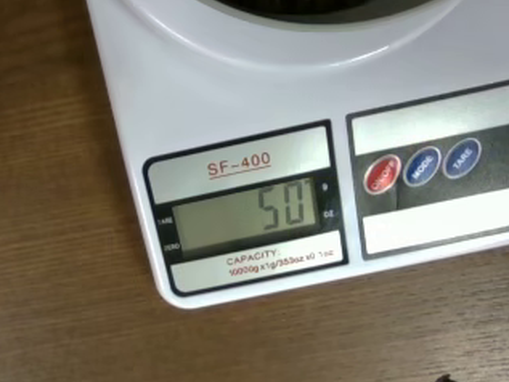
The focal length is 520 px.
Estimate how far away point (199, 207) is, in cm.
19.2
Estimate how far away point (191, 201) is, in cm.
19.2
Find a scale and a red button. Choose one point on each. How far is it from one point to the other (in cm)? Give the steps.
Scale: at (339, 135), depth ≈ 18.5 cm
Red button: at (386, 169), depth ≈ 18.8 cm
Gap in the image plane ≈ 2.1 cm
Depth gap = 18.8 - 18.5 = 0.3 cm
Straight-line distance = √(gap in the image plane² + depth gap²) = √(2.1² + 0.3²) = 2.1 cm
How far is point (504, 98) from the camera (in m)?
0.181
